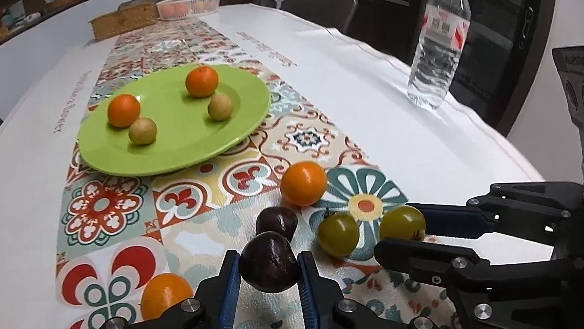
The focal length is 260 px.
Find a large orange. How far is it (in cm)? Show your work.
Pixel: (303, 183)
Edges: (303, 160), (303, 208)
Apparent size = 208 − 160 = 48 px
Physical size ≈ 3.3 cm
Depth = focal length × physical size ÷ apparent size = 260 × 3.3 ÷ 48 = 17.9 cm
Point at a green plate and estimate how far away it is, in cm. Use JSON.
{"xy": [172, 152], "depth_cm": 21.0}
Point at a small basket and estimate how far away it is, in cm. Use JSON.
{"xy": [189, 3], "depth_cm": 68.2}
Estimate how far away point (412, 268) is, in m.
0.098
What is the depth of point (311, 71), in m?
0.359
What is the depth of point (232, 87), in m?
0.286
